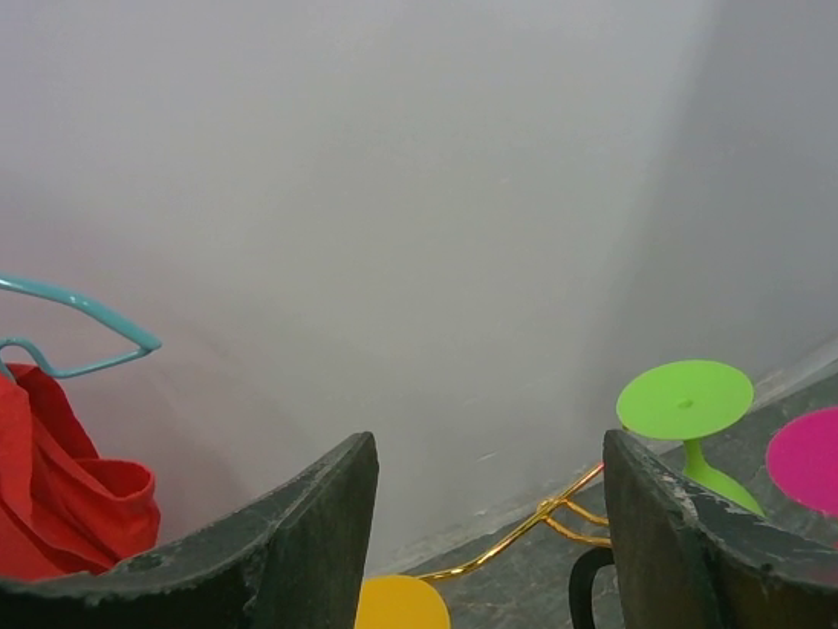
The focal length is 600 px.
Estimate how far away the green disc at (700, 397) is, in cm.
33.3
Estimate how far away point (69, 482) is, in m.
0.349
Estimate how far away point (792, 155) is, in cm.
60.5
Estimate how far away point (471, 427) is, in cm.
58.8
